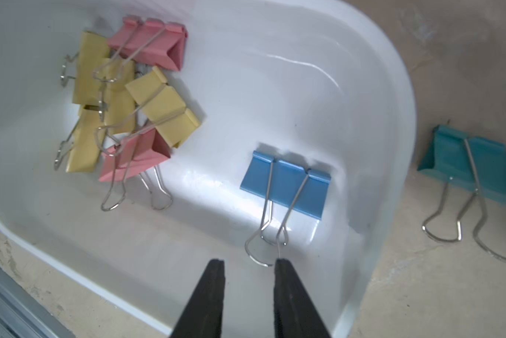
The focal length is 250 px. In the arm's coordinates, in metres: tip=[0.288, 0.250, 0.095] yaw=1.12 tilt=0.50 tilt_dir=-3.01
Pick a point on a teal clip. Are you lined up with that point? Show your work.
Teal clip: at (485, 167)
Spot straight below the gripper: (283, 206)
Gap right in the picture ≈ 0.104 m
Gap up in the picture ≈ 0.035 m
Picture right, in the arm's axes = (cos(yaw), sin(yaw)) = (cos(1.12), sin(1.12)) = (0.436, 0.900)
Picture up, in the arm's axes = (-sin(yaw), cos(yaw)) = (-0.900, 0.436)
Move = gap right × picture right + gap up × picture up = 0.104 × (0.436, 0.900) + 0.035 × (-0.900, 0.436) = (0.014, 0.109) m
New position = tip + move = (0.288, 0.250) + (0.014, 0.109) = (0.302, 0.359) m
Length of the move = √(0.014² + 0.109²) = 0.110 m
Lined up (within 0.02 m)? 0.110 ≥ 0.02, so no
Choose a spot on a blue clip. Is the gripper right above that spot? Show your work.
Blue clip: at (286, 183)
Spot straight below the gripper: (283, 206)
Gap right in the picture ≈ 0.003 m
Gap up in the picture ≈ 0.018 m
Picture right, in the arm's axes = (cos(yaw), sin(yaw)) = (cos(1.12), sin(1.12)) = (0.436, 0.900)
Picture up, in the arm's axes = (-sin(yaw), cos(yaw)) = (-0.900, 0.436)
Move = gap right × picture right + gap up × picture up = 0.003 × (0.436, 0.900) + 0.018 × (-0.900, 0.436) = (-0.015, 0.011) m
New position = tip + move = (0.288, 0.250) + (-0.015, 0.011) = (0.273, 0.261) m
Length of the move = √((-0.015)² + 0.011²) = 0.019 m
Lined up (within 0.02 m)? 0.019 < 0.02, so yes
